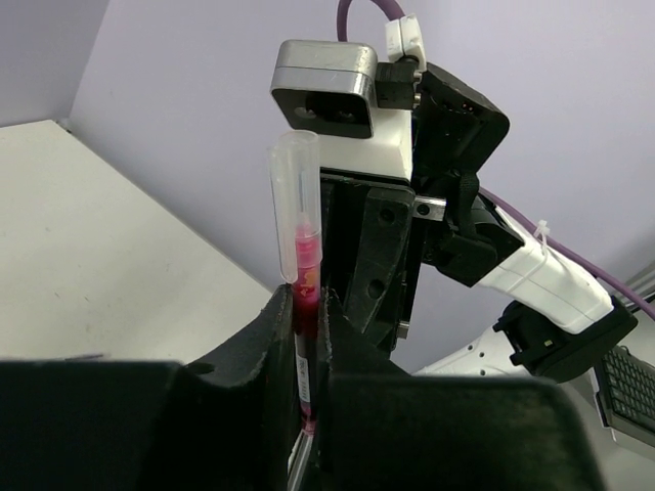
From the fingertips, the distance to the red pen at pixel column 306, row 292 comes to 0.7 inches.
